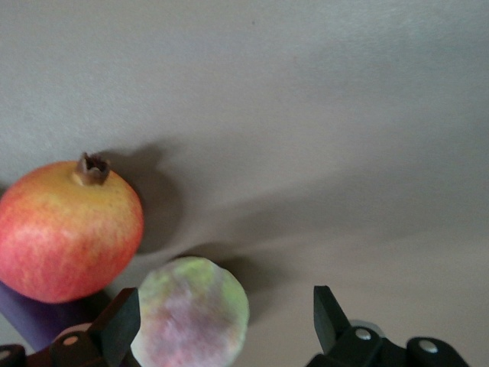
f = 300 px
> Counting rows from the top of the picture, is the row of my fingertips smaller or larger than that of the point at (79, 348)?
The row number is smaller for the fingertips.
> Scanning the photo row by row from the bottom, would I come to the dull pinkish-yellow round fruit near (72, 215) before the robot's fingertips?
No.
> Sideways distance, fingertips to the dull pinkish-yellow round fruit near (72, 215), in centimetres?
It comes to 7.3 centimetres left.
